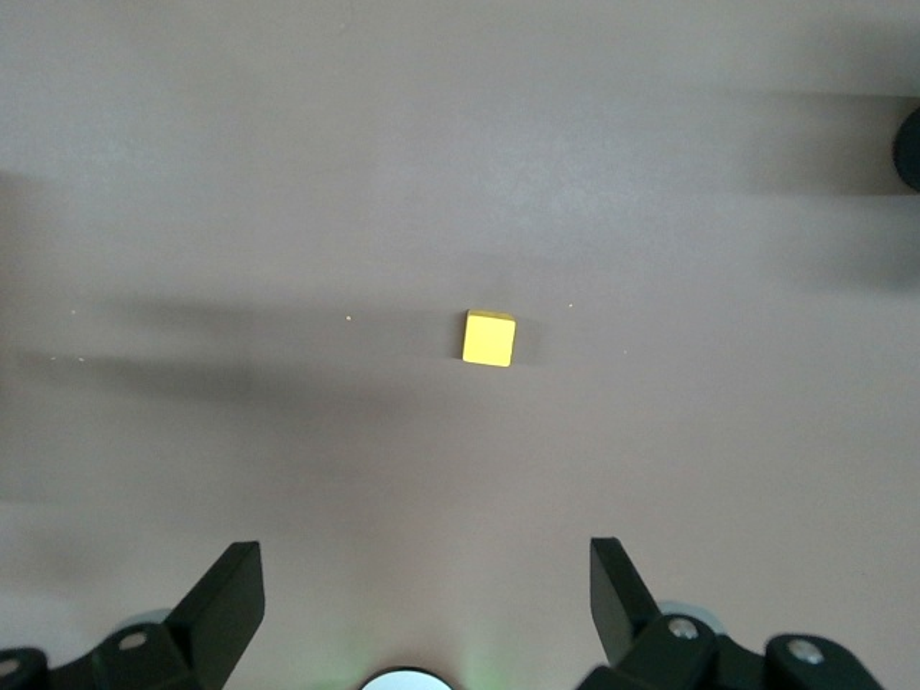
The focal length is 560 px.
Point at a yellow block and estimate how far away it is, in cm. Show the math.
Pixel: (490, 331)
Opposite edges: (486, 364), (492, 312)
Size in pixels = √((492 − 486)² + (364 − 312)²) = 52 px
Physical size ≈ 5.5 cm
Distance from the camera = focal length × physical size ÷ size in pixels = 560 × 5.5 ÷ 52 = 59.2 cm
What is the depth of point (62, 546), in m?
0.687
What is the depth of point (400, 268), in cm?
60.4
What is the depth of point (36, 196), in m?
0.596
